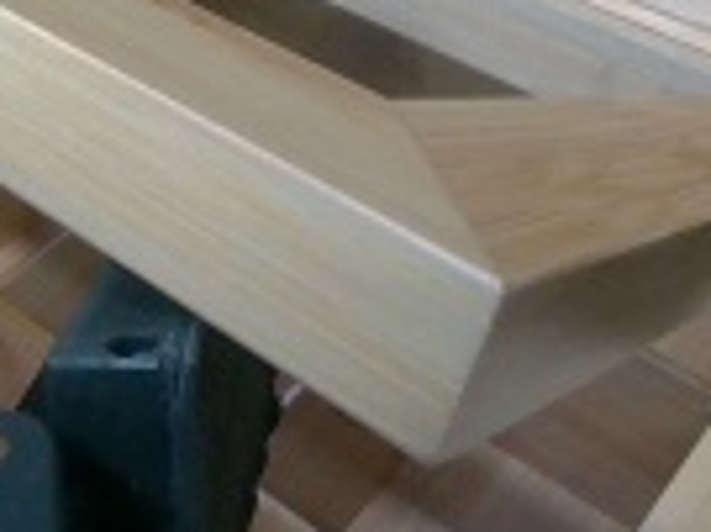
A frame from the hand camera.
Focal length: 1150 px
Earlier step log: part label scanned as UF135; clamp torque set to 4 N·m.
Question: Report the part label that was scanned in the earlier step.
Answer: The scanned part label was UF135.

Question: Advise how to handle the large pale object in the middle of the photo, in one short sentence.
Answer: Grip it firmly by a straight side and avoid knocking or twisting the corner joint.

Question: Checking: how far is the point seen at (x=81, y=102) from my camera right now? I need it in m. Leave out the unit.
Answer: 0.085

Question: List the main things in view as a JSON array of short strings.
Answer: ["light wooden frame corner", "dark blue-green block with a hole", "brown patterned floor"]

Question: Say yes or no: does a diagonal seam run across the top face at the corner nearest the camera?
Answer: Yes, a diagonal seam runs across the top face at that corner.

